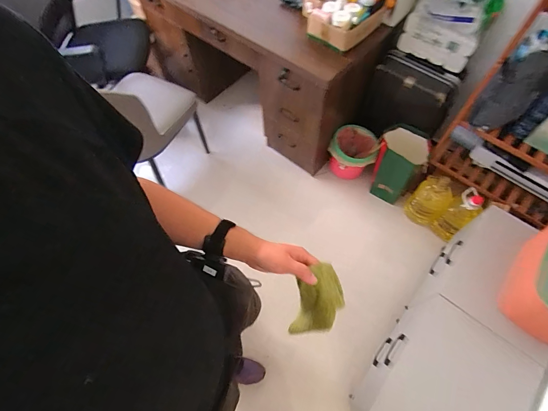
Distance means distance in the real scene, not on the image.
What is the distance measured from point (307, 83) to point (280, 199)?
0.921m

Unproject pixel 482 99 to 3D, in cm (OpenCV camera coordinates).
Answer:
(86.0, -43.9, 125.9)

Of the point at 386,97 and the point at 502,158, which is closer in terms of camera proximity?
the point at 502,158

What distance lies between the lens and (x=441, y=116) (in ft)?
4.876

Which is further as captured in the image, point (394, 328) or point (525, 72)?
point (394, 328)

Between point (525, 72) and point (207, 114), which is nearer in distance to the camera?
point (525, 72)

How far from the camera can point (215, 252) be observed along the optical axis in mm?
543

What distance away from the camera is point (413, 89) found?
1.510m

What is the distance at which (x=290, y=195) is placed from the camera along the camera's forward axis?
2049mm

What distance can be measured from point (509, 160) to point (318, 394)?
135.6 centimetres

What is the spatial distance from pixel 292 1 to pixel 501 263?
146.9 centimetres

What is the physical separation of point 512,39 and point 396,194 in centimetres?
82.0

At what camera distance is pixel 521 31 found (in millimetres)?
1140

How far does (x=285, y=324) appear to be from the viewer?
1.619 metres

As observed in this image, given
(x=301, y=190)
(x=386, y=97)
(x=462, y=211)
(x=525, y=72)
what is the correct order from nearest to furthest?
(x=525, y=72) < (x=462, y=211) < (x=386, y=97) < (x=301, y=190)

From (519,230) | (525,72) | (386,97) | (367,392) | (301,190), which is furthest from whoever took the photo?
(301,190)

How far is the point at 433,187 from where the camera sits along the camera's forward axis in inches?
59.71

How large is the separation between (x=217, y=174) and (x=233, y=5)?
111.3 centimetres

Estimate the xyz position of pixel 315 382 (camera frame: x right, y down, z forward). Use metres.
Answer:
(0.194, 0.835, 1.439)

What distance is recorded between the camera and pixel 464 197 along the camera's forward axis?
1442mm

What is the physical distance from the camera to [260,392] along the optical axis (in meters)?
1.455

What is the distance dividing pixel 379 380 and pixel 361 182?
1.030m

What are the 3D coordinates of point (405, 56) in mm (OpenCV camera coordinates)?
(644, -729, 1493)
